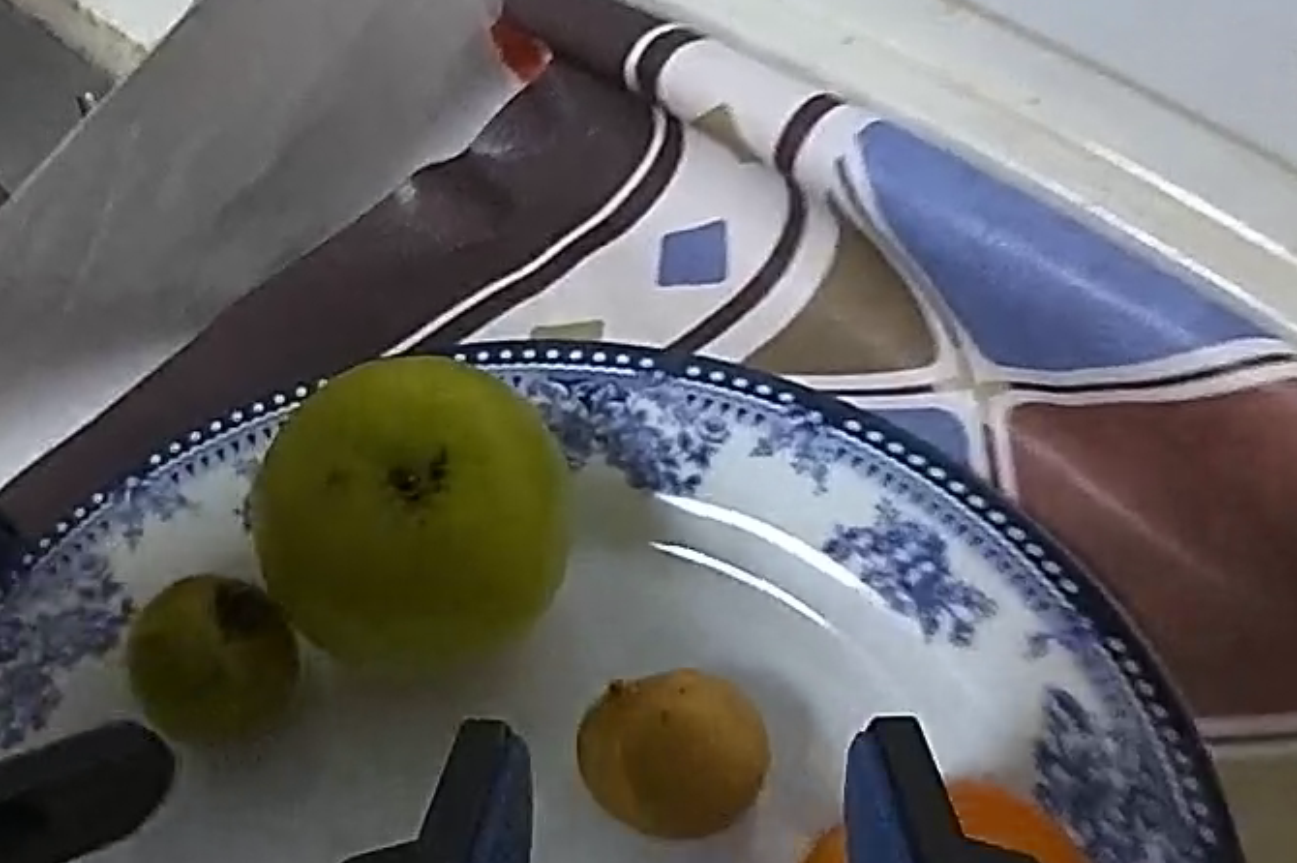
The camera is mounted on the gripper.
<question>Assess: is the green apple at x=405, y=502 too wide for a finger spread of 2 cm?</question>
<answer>Yes.</answer>
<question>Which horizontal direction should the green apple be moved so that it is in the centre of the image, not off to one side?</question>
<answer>Right.</answer>
